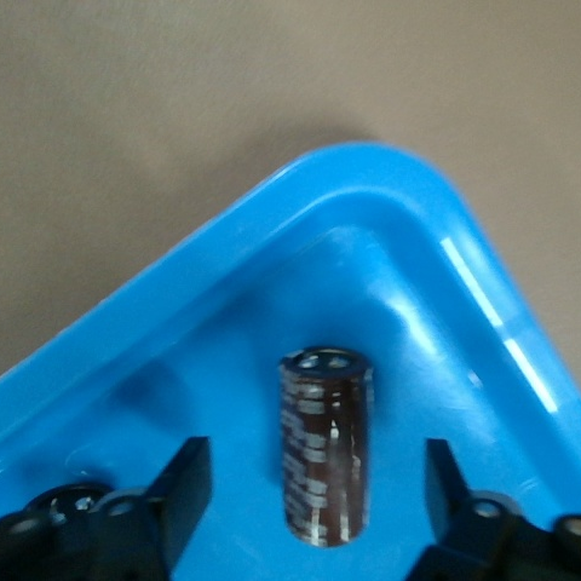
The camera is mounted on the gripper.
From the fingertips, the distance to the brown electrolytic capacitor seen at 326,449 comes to 24 millimeters.
